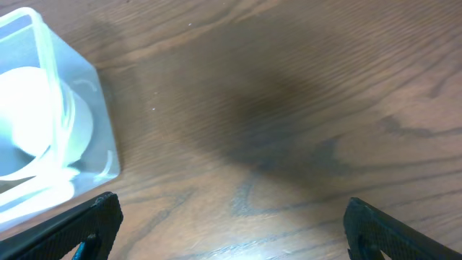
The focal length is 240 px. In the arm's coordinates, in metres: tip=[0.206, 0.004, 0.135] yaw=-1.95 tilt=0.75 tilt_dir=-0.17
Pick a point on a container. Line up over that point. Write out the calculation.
Container: pixel (58, 152)
Spot straight below the gripper: (258, 208)
Offset right in the image ~ -0.143 m
Offset up in the image ~ 0.041 m
Image right, in the arm's axes = (cos(yaw), sin(yaw)) = (cos(-1.95), sin(-1.95)) = (-0.370, -0.929)
Image up, in the arm's axes = (-sin(yaw), cos(yaw)) = (0.929, -0.370)
Move = offset right * image right + offset up * image up = -0.143 * (-0.370, -0.929) + 0.041 * (0.929, -0.370) = (0.091, 0.118) m
New position = tip + move = (0.206, 0.004) + (0.091, 0.118) = (0.297, 0.122) m
Length of the move = sqrt(0.091**2 + 0.118**2) = 0.149 m
Lined up before moving (within 0.02 m)? 0.149 >= 0.02, so no
